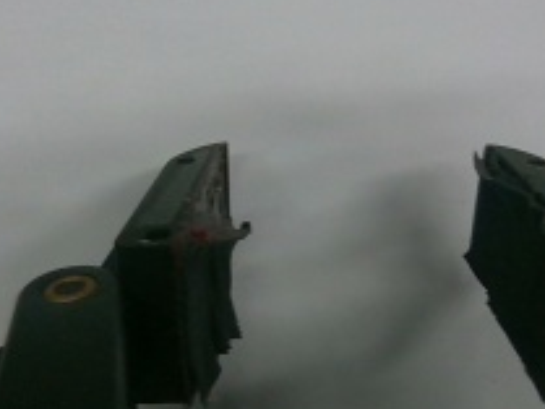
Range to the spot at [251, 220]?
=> ~0.115 m.
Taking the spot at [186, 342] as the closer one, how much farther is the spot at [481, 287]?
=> ~0.037 m.
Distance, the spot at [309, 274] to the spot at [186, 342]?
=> ~0.041 m.
